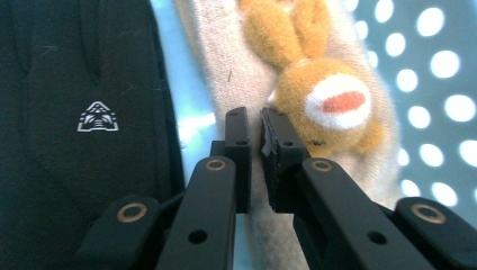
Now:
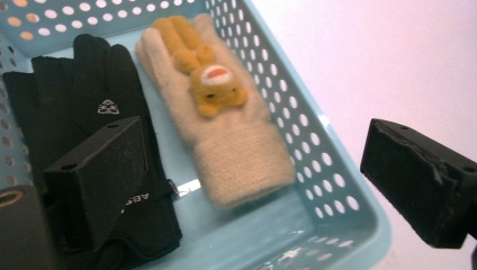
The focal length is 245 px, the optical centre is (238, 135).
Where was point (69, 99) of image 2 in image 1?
[24, 97]
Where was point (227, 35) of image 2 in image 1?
out of view
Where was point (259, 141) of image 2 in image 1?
hidden
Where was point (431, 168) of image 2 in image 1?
on the gripper
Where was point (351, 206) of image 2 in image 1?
out of view
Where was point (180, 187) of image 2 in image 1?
hidden
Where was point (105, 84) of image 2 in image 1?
[95, 66]
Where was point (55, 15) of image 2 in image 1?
out of view
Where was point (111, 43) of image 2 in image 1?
out of view
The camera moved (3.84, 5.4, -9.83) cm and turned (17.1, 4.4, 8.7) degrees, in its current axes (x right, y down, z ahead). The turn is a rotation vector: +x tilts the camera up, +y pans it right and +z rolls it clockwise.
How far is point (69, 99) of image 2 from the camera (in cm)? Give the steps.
In image 1: (24, 97)
Lens distortion: small
Corrected for the turn = (24, 97) rotated by (-17.1, -4.4, -8.7) degrees = (-14, 208)
Disparity in y = 208 - 99 = 109 px
Pixels from centre = 208 - 135 = 73 px
Depth = (focal length * move down - pixels from centre * move ahead) / disparity = (245 * 5.4 - 73 * (-9.83)) / 109 = (1323 - (-717.59)) / 109 = 2040.59 / 109 = 18.7 cm
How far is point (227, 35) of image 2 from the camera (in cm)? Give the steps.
In image 1: out of view, so can't triangulate
Estimated depth ~ 24.3 cm
